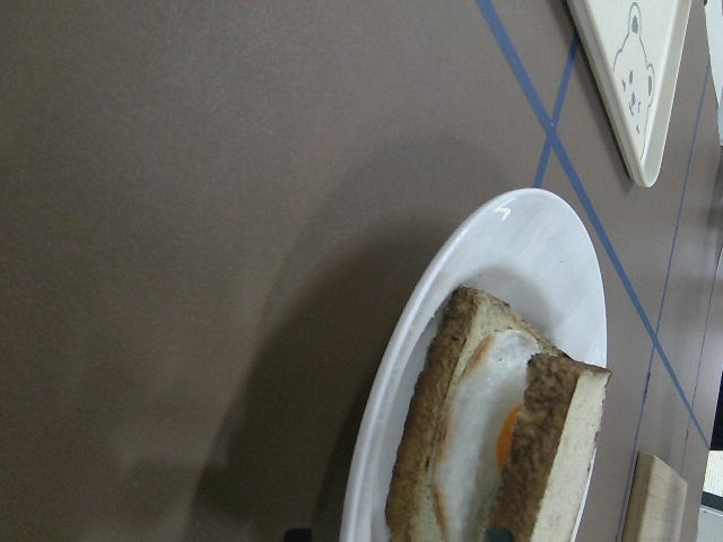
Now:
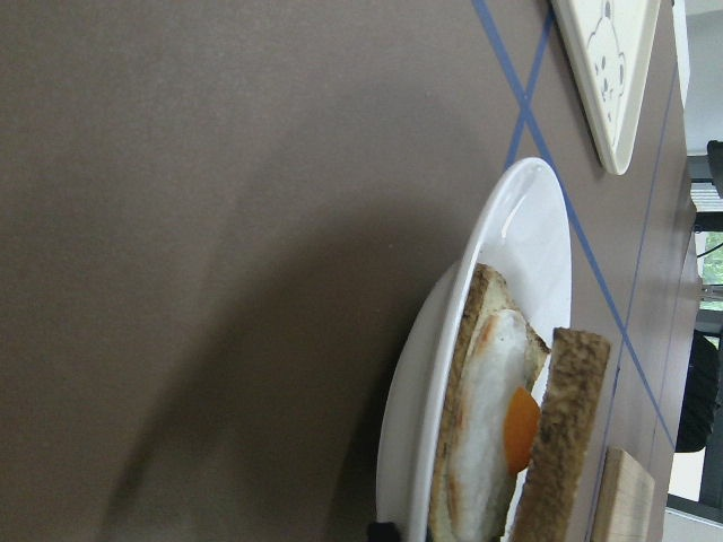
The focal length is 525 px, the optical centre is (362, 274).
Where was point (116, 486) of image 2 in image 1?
[190, 519]
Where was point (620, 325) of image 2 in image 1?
[651, 331]
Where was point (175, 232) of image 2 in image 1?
[235, 296]
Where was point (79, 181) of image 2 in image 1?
[158, 264]
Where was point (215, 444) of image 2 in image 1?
[270, 477]
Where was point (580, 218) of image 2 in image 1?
[608, 231]
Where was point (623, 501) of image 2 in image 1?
[654, 505]
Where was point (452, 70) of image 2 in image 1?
[480, 111]
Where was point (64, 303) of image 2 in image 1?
[147, 368]
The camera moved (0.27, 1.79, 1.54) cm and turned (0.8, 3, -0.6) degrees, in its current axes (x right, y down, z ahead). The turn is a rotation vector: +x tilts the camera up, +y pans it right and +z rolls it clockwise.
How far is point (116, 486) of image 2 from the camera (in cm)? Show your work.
Match in image 1: (190, 519)
Lens distortion: small
Corrected for the turn = (190, 519) rotated by (-0.8, -3, 0.6) degrees = (155, 531)
Shift in y = 531 - 486 = 45 px
Pixels from centre = 531 - 274 = 257 px
Depth = (focal length * move down - pixels from centre * move ahead) / shift = (525 * 1.79 - 257 * 1.54) / 45 = (939.75 - 395.78) / 45 = 543.97 / 45 = 12.1 cm
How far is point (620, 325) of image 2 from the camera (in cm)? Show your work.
Match in image 1: (651, 331)
Lens distortion: small
Corrected for the turn = (651, 331) rotated by (-0.8, -3, 0.6) degrees = (616, 340)
Shift in y = 340 - 325 = 15 px
Pixels from centre = 340 - 274 = 66 px
Depth = (focal length * move down - pixels from centre * move ahead) / shift = (525 * 1.79 - 66 * 1.54) / 15 = (939.75 - 101.64) / 15 = 838.11 / 15 = 55.9 cm
